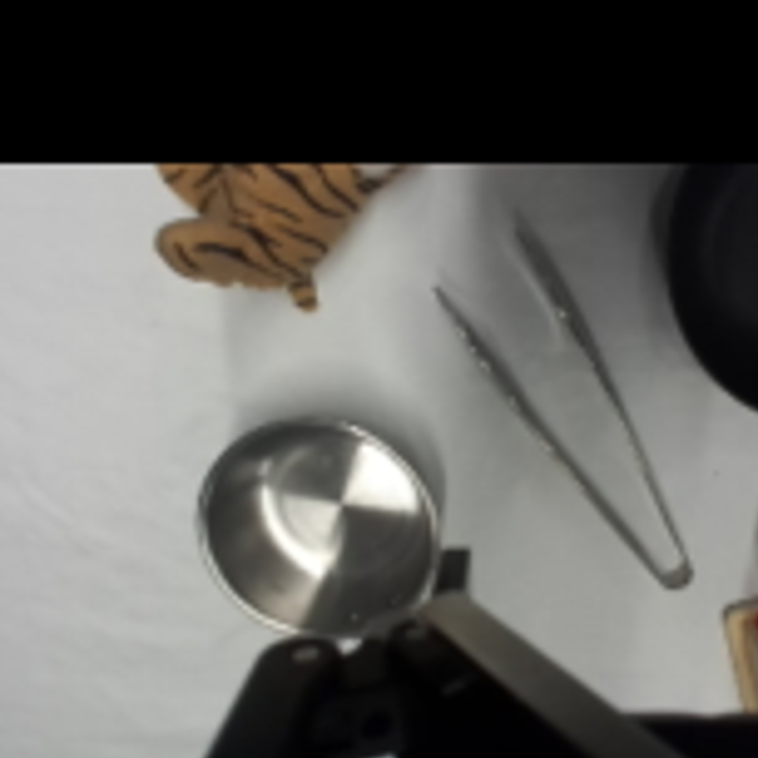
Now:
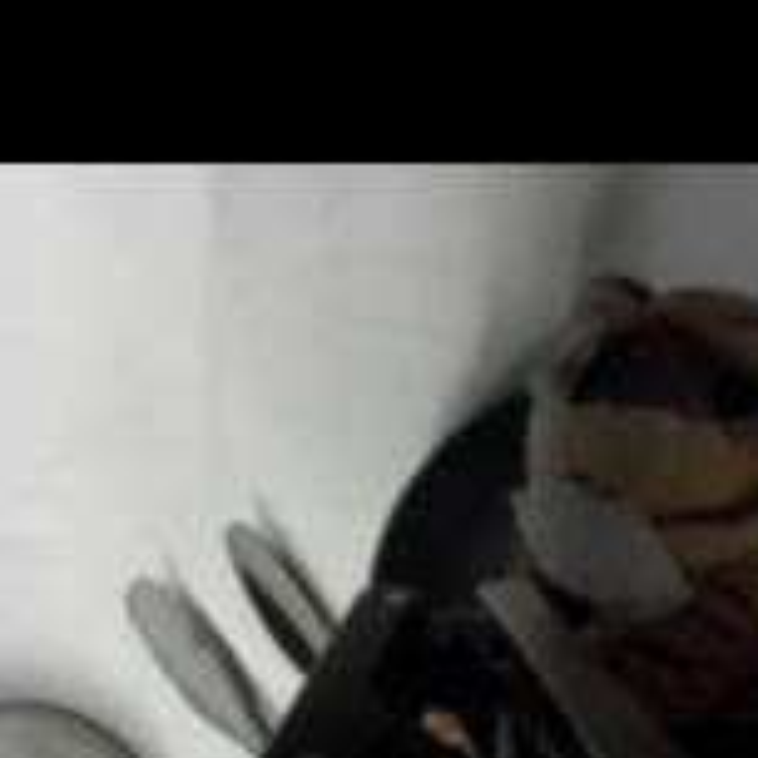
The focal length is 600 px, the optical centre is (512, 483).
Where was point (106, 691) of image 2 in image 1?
[387, 398]
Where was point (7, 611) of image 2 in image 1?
[308, 336]
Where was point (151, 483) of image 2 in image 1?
[429, 211]
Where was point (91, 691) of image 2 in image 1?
[375, 399]
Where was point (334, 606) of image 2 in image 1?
[572, 305]
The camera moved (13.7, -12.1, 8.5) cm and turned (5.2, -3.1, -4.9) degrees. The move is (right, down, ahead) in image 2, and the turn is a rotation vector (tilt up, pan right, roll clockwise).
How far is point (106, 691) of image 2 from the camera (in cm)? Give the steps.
Match in image 1: (387, 398)
Lens distortion: small
With the camera's turn undone = (387, 398) rotated by (-5.2, 3.1, 4.9) degrees = (427, 445)
Disparity in x = 427 - 106 = 321 px
Pixels from centre = 427 - 512 = -85 px
Depth = (focal length * move right - pixels from centre * move ahead) / disparity = (600 * 13.7 - (-85) * 8.5) / 321 = (8220 - (-722.5)) / 321 = 8942.5 / 321 = 27.9 cm
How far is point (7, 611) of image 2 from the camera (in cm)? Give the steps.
Match in image 1: (308, 336)
Lens distortion: small
With the camera's turn undone = (308, 336) rotated by (-5.2, 3.1, 4.9) degrees = (357, 380)
Disparity in x = 357 - 7 = 350 px
Pixels from centre = 357 - 512 = -155 px
Depth = (focal length * move right - pixels from centre * move ahead) / disparity = (600 * 13.7 - (-155) * 8.5) / 350 = (8220 - (-1317.5)) / 350 = 9537.5 / 350 = 27.2 cm
